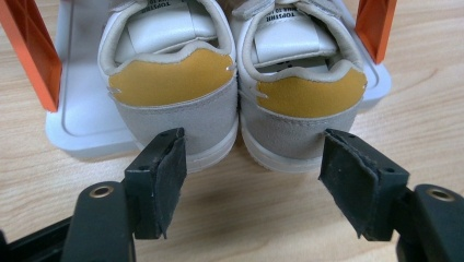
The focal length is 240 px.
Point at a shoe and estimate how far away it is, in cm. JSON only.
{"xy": [166, 82], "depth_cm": 7.7}
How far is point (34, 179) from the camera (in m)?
0.143
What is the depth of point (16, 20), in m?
0.128
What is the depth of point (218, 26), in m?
0.093
